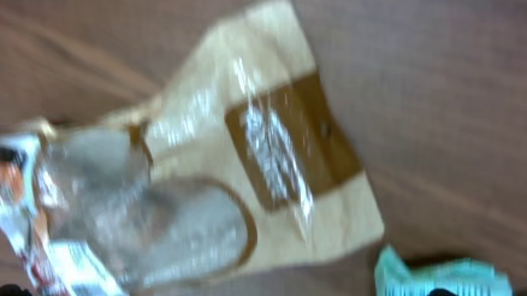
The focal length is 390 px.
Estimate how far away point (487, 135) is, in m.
0.223
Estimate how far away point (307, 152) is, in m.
0.220
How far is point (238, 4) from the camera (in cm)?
22.8
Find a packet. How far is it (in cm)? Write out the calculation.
Location: (202, 190)
Endpoints: (20, 258), (331, 115)
Span in pixels = sqrt((331 - 20)^2 + (258 - 115)^2) = 342 px
Actual span ≈ 21.8 cm
Distance = focal length * actual span / span in pixels = 390 * 21.8 / 342 = 24.9 cm
